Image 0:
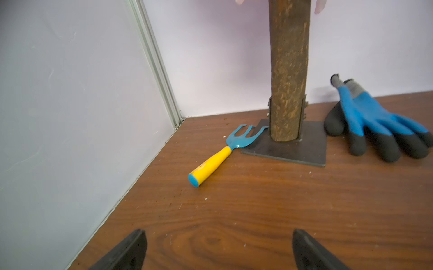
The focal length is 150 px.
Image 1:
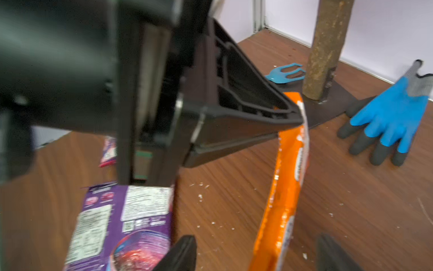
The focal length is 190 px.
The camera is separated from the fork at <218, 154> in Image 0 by 0.30 m.
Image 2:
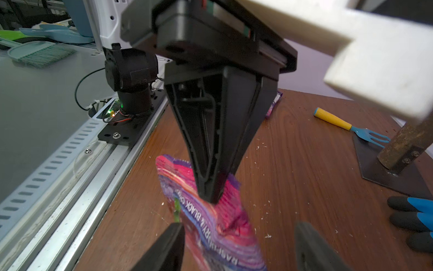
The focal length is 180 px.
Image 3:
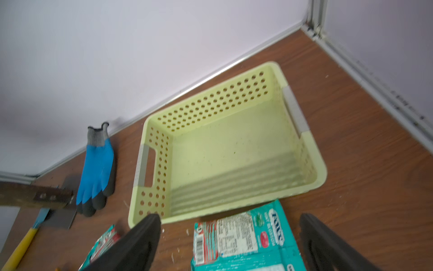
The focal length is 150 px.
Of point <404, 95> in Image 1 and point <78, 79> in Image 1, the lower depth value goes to point <78, 79> in Image 1.
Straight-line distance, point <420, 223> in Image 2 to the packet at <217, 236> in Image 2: 0.38 m.
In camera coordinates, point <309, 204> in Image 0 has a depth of 0.20 m.
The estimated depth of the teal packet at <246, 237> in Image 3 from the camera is 0.23 m.
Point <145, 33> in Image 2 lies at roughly 0.09 m from the camera.
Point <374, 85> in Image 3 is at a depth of 0.27 m.
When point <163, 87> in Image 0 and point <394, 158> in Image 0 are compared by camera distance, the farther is point <163, 87> in Image 0.
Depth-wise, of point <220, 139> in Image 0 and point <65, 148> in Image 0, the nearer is point <65, 148> in Image 0.
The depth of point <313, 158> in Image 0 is 0.26 m.
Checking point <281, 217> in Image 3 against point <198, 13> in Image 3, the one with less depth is point <281, 217> in Image 3.
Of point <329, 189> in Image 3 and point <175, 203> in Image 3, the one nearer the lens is point <329, 189> in Image 3.
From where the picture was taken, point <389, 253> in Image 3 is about 0.18 m away.
